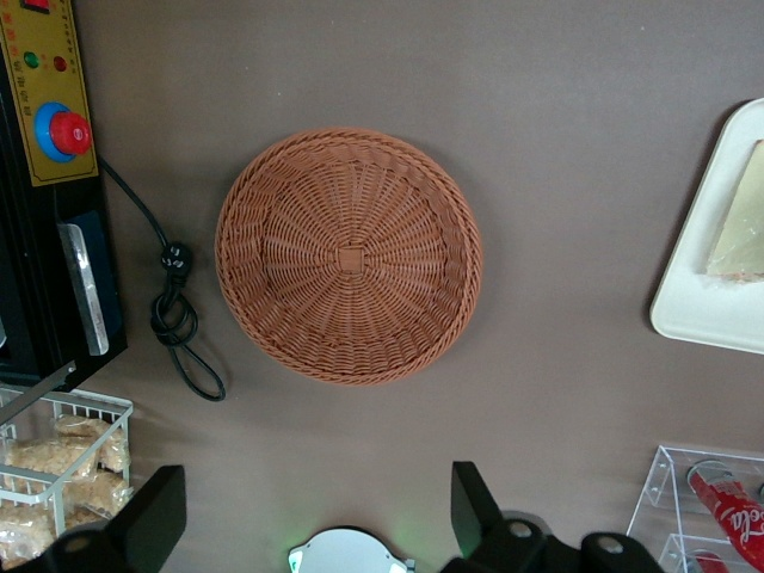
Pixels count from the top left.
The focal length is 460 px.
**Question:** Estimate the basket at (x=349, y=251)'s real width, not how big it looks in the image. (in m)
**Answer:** about 0.289 meters

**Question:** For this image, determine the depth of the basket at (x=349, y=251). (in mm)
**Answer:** about 538 millimeters

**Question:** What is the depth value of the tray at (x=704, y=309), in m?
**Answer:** about 0.534 meters

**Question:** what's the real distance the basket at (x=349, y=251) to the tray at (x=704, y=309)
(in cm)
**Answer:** about 41.9 centimeters

